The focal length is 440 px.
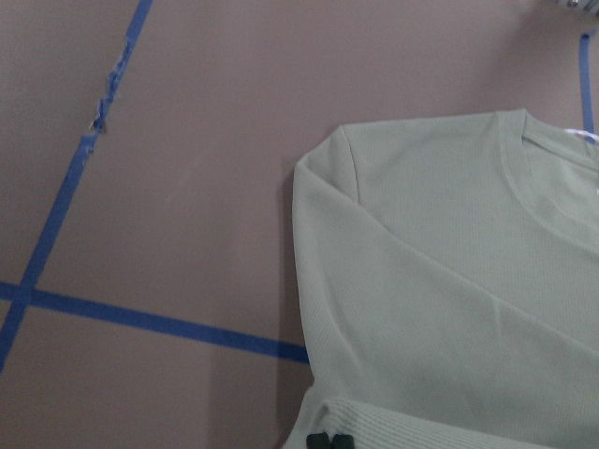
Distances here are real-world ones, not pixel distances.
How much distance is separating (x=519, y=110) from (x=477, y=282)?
16.9 cm

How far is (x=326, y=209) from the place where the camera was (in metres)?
0.318

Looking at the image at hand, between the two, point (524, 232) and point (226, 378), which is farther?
point (524, 232)

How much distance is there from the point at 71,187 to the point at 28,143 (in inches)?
1.80

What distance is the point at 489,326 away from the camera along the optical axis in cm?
30.4

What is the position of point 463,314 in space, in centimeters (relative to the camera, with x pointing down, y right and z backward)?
(6.1, 11.5, -30.5)

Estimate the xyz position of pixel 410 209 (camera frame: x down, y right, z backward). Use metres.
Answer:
(-0.014, 0.083, -0.329)

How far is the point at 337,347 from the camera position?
28.1cm

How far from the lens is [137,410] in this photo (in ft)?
0.833

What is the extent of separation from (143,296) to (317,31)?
0.262 meters

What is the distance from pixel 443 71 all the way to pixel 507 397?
0.877 ft

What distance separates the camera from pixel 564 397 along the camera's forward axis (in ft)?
0.965

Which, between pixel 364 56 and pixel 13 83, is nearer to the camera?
pixel 13 83

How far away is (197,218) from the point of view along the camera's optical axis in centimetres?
30.0

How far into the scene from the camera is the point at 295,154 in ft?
1.082

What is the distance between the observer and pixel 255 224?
0.305 m

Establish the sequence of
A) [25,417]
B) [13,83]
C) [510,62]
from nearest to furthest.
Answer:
[25,417], [13,83], [510,62]

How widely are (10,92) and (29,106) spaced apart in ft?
0.060

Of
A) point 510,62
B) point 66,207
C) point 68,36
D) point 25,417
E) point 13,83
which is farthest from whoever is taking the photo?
point 510,62

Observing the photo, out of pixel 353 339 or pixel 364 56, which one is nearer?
pixel 353 339

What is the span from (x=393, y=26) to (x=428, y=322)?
263mm

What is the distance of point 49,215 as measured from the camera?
0.284 metres

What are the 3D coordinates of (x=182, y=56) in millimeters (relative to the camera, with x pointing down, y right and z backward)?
(-135, -93, -344)
